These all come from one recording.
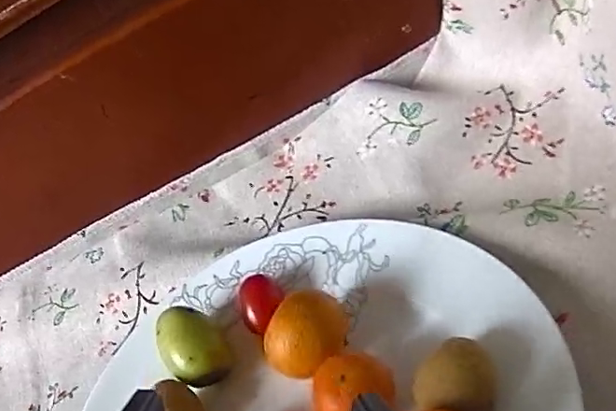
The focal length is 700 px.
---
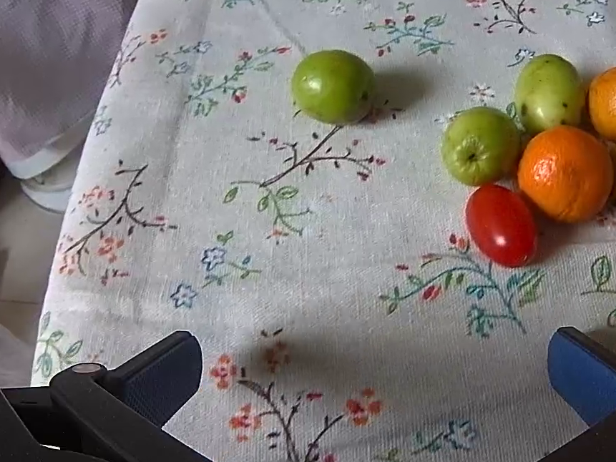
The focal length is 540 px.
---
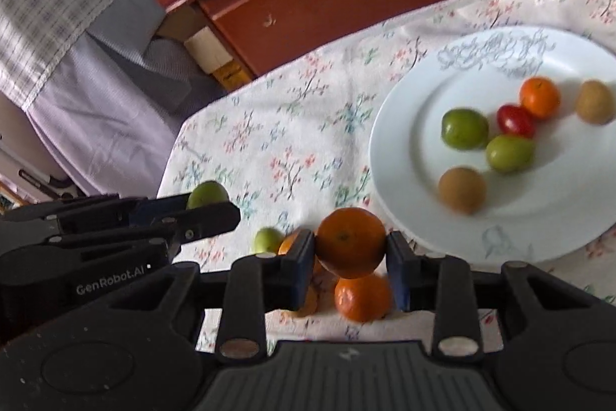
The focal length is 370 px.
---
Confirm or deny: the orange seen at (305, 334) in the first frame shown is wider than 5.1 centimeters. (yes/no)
no

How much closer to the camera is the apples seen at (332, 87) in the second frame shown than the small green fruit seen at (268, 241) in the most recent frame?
6 centimeters

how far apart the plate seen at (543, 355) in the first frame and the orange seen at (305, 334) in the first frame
8 centimeters

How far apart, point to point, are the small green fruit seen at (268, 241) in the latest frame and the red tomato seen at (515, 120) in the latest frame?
19 centimeters

